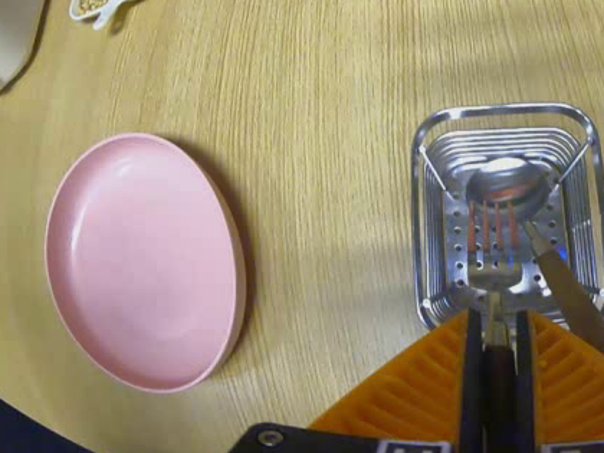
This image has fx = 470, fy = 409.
The range from the camera to the pink plate at [147, 262] is three hundred fifty-three millimetres.
The photo places point [250, 236] at a depth of three hundred twenty-four millimetres.
The distance from the camera to point [256, 245] exceeds that to point [400, 337] by forty-five millimetres.
Of the two, point [422, 432] and point [278, 399], the farther is point [278, 399].
